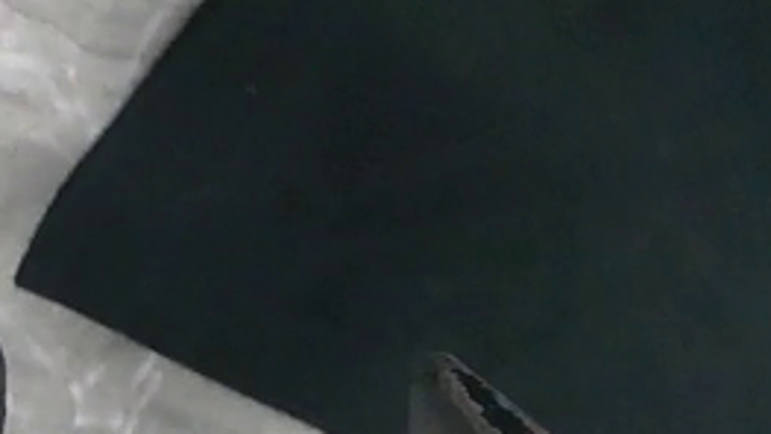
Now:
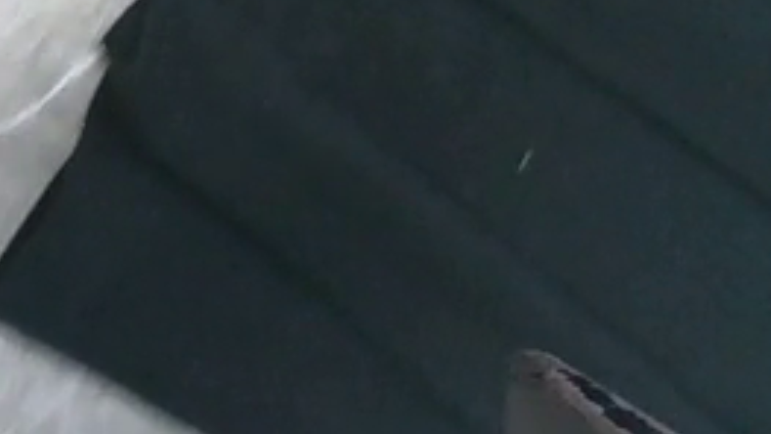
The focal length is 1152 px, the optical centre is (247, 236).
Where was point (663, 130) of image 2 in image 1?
out of view
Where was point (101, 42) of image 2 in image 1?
out of view
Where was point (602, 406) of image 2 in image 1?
on the gripper
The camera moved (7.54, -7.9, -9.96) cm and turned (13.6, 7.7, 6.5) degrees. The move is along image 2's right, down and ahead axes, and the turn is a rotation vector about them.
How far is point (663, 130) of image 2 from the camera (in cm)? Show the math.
In image 1: out of view, so can't triangulate
Estimated depth ≈ 31.9 cm
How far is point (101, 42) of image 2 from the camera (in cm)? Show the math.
In image 1: out of view, so can't triangulate
Estimated depth ≈ 27.2 cm
